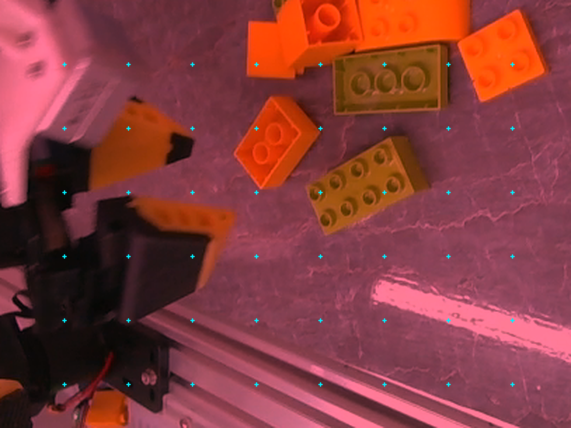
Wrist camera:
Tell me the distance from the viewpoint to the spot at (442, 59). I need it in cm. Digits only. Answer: 26.4
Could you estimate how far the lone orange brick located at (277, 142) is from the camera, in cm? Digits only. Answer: 32.9
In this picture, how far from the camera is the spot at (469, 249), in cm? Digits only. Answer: 28.1
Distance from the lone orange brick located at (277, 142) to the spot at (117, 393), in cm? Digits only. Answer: 33.8
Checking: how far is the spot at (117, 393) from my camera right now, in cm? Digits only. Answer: 53.6
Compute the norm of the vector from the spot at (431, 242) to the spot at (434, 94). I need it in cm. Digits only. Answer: 7.8
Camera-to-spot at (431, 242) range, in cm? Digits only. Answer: 29.5
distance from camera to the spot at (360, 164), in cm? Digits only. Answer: 29.0
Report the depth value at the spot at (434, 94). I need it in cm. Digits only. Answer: 27.4
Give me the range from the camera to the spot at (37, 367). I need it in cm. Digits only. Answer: 45.2
